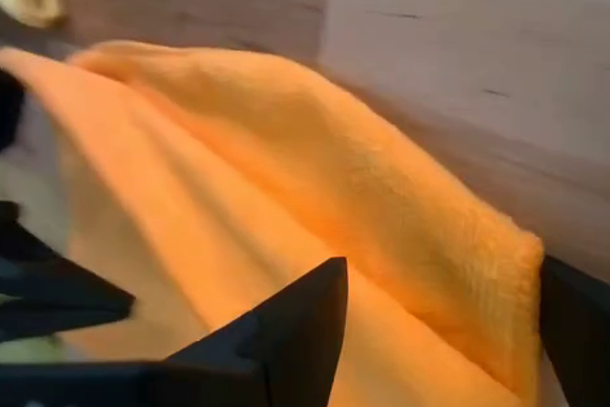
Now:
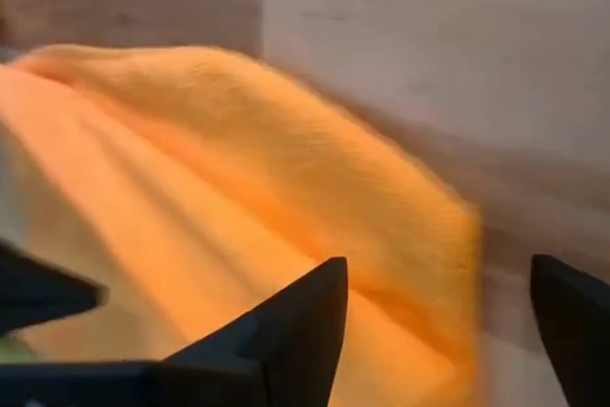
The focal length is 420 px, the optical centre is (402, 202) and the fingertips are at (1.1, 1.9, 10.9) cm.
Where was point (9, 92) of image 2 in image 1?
[65, 88]
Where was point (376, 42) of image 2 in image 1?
[444, 46]
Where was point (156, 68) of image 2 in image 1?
[213, 66]
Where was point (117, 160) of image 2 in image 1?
[167, 158]
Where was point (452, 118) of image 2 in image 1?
[523, 128]
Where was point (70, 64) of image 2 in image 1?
[127, 60]
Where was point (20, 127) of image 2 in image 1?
[72, 123]
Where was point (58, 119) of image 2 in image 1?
[111, 116]
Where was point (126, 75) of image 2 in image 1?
[182, 72]
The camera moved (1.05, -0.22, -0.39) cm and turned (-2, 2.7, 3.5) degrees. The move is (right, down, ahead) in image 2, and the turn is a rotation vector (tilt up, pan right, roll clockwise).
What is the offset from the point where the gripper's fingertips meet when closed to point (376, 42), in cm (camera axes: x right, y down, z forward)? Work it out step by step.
In image 1: (444, 46)
Lens distortion: small
Without the rotation = (444, 46) rotated by (2, -2.7, -3.5) degrees = (414, 28)
Shift in x = 414 - 376 = 38 px
Pixels from centre = 414 - 402 = 12 px
Depth = (focal length * move right - pixels from centre * move ahead) / shift = (420 * 1.05 - 12 * (-0.39)) / 38 = (441 - (-4.68)) / 38 = 445.68 / 38 = 11.7 cm
Right of the camera = (x - centre x) * depth / focal length = (376 - 402) * 11.7 / 420 = -0.7 cm
Down from the camera = (y - centre y) * depth / focal length = (42 - 202) * 11.7 / 420 = -4.5 cm
From the fingertips = (right, down, depth) - fingertips = (-0.7, -4.5, 11.7) - (1.1, 1.9, 10.9) = (-1.8, -6.4, 0.8) cm
Between the fingers? no
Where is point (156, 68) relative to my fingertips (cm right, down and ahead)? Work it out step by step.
In image 1: (213, 66)
Lens distortion: small, but the shift is too small to rely on once the turn is undone
Estimated depth: about 15.2 cm
Right of the camera = (x - centre x) * depth / focal length = (156 - 402) * 15.2 / 420 = -8.9 cm
Down from the camera = (y - centre y) * depth / focal length = (68 - 202) * 15.2 / 420 = -4.8 cm
From the fingertips = (right, down, depth) - fingertips = (-8.9, -4.8, 15.2) - (1.1, 1.9, 10.9) = (-10.0, -6.7, 4.3) cm
Between the fingers? no
